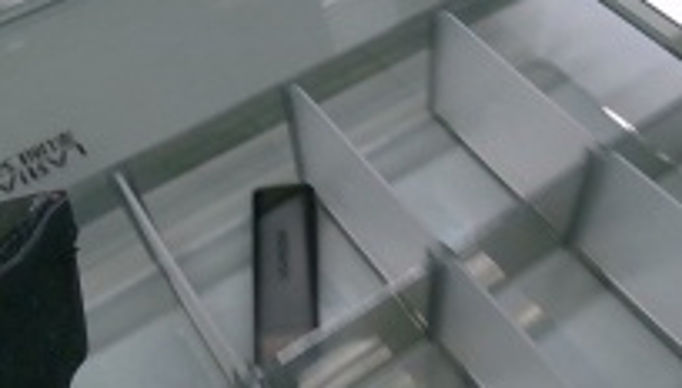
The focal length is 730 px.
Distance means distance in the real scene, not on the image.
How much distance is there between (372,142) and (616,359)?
9.5 centimetres

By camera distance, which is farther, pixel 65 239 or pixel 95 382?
pixel 95 382

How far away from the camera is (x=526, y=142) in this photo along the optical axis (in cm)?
19.2

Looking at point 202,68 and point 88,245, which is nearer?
point 88,245

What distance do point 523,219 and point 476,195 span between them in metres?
0.042

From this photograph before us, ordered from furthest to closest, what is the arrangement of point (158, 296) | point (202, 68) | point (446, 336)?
point (202, 68) → point (158, 296) → point (446, 336)

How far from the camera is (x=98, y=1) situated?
27.2 cm

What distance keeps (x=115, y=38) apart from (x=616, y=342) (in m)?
0.191

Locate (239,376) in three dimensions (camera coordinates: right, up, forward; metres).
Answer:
(-0.020, -0.036, 0.142)

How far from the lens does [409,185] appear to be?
0.705ft

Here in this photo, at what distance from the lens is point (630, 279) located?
18.2 centimetres

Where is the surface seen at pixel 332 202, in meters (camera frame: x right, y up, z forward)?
(-0.002, -0.002, 0.201)

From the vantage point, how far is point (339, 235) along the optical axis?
204 mm

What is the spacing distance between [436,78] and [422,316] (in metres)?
0.078

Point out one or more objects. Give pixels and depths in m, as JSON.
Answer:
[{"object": "small flash drive", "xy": [285, 272], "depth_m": 0.193}]

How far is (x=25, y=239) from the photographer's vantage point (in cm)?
8.4

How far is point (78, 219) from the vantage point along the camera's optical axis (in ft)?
0.601

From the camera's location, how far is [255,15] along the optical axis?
26.3cm
